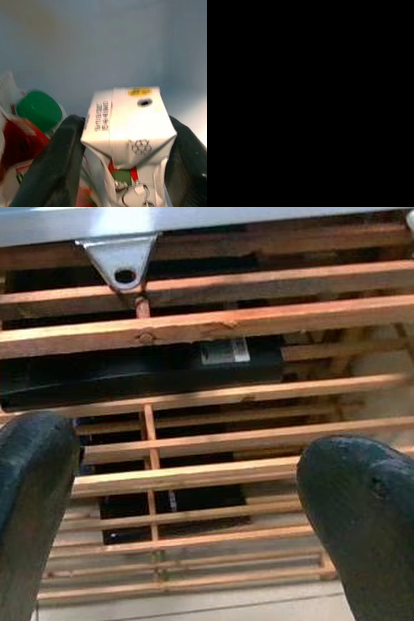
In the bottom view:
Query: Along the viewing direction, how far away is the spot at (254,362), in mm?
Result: Somewhere near 477 mm.
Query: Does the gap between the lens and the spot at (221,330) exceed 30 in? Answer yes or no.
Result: no
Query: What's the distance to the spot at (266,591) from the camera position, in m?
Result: Estimated at 0.842 m.
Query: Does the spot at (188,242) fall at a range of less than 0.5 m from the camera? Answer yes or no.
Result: yes
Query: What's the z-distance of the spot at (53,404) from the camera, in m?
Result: Looks like 0.454 m.
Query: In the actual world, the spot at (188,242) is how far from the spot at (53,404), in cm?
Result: It comes to 21.7 cm.
